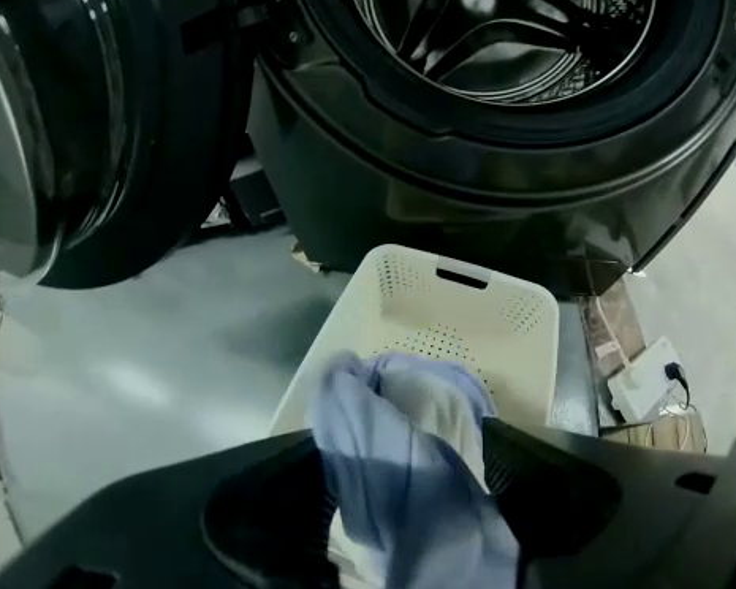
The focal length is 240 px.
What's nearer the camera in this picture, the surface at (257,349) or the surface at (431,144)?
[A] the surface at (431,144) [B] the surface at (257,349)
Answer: A
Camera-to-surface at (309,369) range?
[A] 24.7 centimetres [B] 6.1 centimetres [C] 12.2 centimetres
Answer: A
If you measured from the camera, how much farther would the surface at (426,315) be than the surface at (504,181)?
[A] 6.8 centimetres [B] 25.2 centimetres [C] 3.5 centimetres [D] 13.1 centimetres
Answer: D
